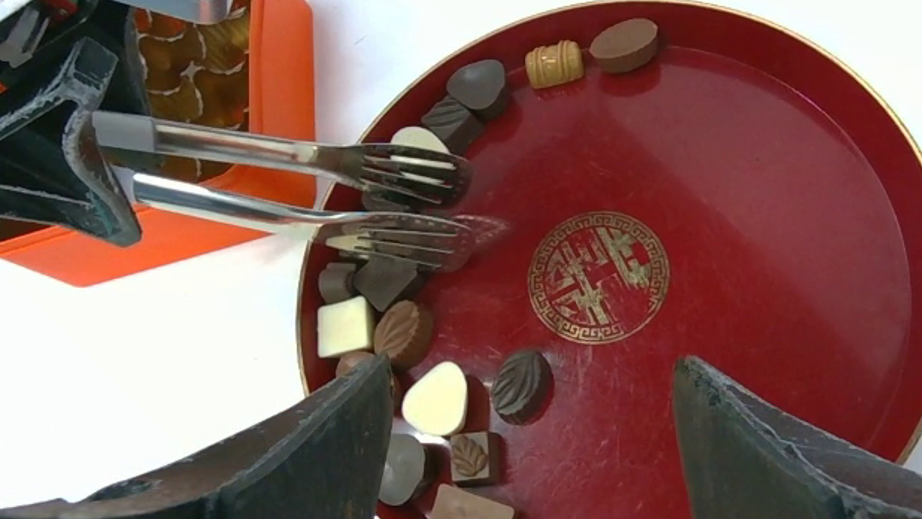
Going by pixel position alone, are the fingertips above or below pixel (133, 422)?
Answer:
above
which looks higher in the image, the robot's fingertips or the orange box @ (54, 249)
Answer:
the orange box @ (54, 249)
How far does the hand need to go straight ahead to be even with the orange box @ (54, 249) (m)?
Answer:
0.163 meters
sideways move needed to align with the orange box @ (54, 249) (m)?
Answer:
0.267 meters left
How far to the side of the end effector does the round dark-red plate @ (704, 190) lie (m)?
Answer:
0.085 meters right
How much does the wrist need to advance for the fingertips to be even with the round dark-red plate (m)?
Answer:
0.161 meters
